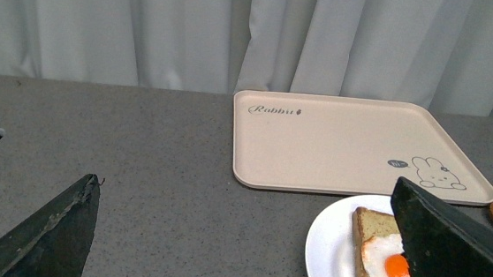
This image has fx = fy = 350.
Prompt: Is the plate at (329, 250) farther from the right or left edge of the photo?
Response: left

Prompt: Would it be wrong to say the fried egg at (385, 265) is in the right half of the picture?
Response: no

